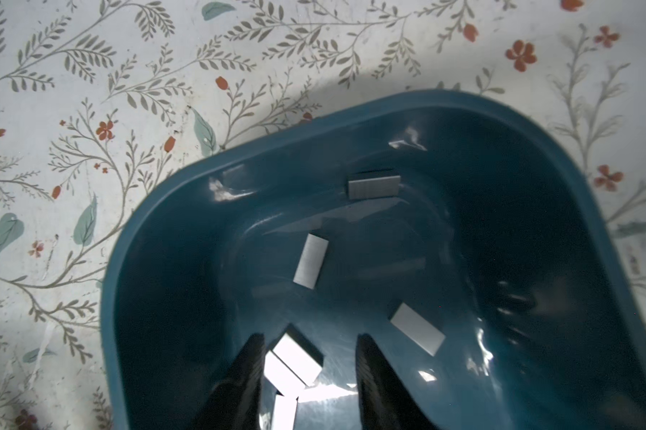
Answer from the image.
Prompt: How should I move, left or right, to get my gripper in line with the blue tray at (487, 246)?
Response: right

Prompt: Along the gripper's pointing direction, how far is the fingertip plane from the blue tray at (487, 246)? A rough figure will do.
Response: 3 centimetres

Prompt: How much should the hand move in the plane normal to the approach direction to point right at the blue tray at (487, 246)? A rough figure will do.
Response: 9 centimetres to the right, 2 centimetres up

